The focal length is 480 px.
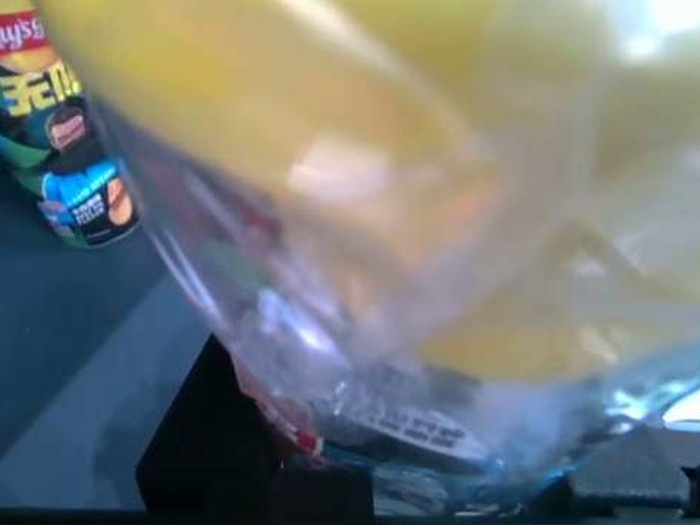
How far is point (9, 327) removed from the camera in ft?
0.99

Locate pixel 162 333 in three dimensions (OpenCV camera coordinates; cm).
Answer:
(-12.2, 4.6, 31.2)

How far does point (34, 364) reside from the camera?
288mm

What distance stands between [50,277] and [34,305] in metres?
0.02

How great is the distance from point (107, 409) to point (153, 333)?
54 millimetres

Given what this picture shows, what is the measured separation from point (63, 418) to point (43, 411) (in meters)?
0.01

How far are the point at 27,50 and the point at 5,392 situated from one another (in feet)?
0.62

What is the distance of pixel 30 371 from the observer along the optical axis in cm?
28.5

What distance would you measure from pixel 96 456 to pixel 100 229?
0.521ft

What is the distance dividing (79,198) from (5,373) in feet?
0.38

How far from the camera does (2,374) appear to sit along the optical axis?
28.1 centimetres

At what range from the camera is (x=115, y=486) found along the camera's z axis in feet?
0.82

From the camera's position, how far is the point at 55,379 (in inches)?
11.18

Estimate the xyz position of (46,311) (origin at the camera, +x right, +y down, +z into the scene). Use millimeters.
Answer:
(-198, 32, 311)

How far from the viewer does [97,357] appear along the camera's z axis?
0.969 feet

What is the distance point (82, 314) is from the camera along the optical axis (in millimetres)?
313

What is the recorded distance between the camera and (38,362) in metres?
0.29

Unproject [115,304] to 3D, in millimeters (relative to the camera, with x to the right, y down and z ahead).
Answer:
(-157, 28, 321)
